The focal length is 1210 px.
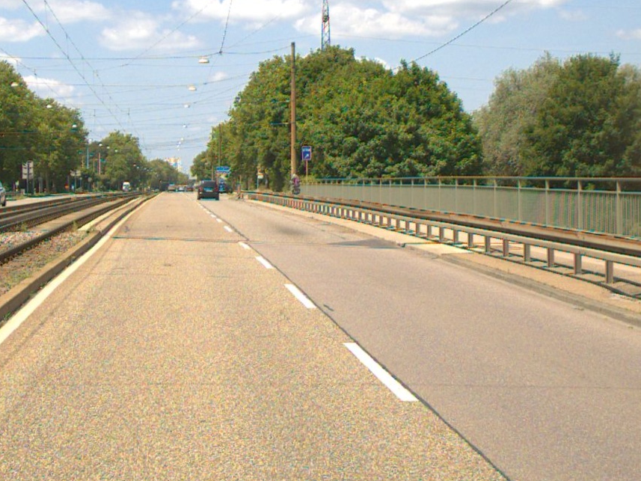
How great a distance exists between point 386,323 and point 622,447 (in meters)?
6.00

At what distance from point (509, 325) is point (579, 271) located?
5.70 m

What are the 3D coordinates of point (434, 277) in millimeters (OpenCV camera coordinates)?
(1805, 567, 19535)

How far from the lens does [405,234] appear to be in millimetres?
31269

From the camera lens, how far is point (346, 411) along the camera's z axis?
8.16 meters

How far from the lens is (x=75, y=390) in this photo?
874 centimetres

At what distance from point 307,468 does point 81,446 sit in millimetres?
1384

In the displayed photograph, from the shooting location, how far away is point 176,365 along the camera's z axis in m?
10.1

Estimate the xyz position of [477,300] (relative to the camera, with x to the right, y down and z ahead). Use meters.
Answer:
(2.07, 0.75, 16.34)

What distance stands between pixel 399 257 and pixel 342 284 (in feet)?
20.5

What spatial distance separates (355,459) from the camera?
22.4ft

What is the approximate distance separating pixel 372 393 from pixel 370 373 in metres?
0.90

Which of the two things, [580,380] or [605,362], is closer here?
[580,380]

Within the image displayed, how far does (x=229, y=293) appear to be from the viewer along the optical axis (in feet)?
52.8

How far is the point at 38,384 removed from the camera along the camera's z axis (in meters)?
8.97

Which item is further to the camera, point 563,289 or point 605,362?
point 563,289

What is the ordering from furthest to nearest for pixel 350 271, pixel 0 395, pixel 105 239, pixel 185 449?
pixel 105 239, pixel 350 271, pixel 0 395, pixel 185 449

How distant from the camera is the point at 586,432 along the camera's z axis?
772 cm

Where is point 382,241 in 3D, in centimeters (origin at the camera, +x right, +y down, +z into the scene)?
(148, 2, 2923)

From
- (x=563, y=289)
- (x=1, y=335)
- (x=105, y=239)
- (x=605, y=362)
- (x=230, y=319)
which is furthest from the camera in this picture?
(x=105, y=239)

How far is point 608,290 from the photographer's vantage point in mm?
16923

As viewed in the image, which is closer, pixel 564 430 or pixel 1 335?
pixel 564 430

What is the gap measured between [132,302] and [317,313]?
2414 millimetres
